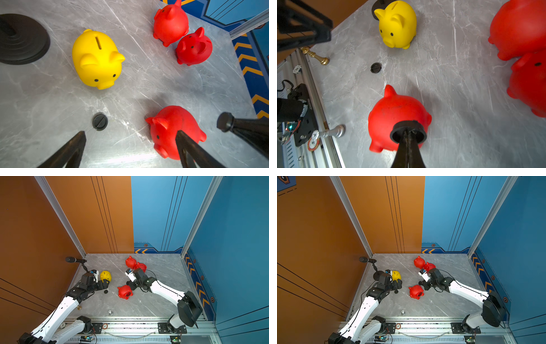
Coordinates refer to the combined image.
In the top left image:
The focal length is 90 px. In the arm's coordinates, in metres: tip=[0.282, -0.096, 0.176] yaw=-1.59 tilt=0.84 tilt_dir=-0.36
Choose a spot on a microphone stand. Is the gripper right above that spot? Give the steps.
Microphone stand: pixel (22, 39)
Where the gripper would land: (108, 123)
Offset right in the picture ≈ -0.201 m
Offset up in the picture ≈ 0.165 m
Picture right, in the arm's axes = (cos(yaw), sin(yaw)) = (cos(-1.59), sin(-1.59)) = (-0.019, -1.000)
Picture up, in the arm's axes = (-sin(yaw), cos(yaw)) = (1.000, -0.019)
Move = offset right * picture right + offset up * picture up = -0.201 * (-0.019, -1.000) + 0.165 * (1.000, -0.019) = (0.169, 0.198) m
Target = tip + move = (0.282, -0.096) + (0.169, 0.198) = (0.451, 0.102) m
Distance to move = sqrt(0.169^2 + 0.198^2) = 0.260 m
Lined up (within 0.02 m)? 0.260 >= 0.02, so no
